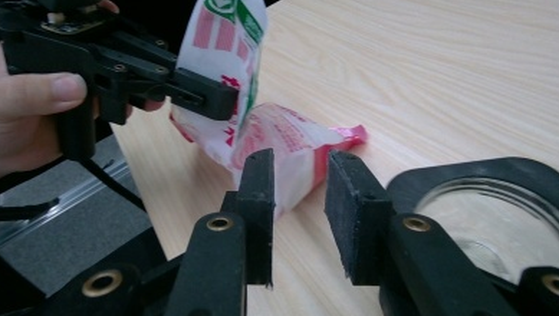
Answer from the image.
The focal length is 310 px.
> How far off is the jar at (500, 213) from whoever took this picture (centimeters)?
I'd estimate 14 centimeters.
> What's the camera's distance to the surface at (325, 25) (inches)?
Roughly 16 inches from the viewpoint.
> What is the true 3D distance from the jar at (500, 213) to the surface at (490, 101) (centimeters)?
17 centimeters
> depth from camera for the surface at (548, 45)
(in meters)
0.30 meters.
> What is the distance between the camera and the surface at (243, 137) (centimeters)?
The camera is 21 centimeters from the surface at (243, 137).
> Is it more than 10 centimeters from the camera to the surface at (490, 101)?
yes
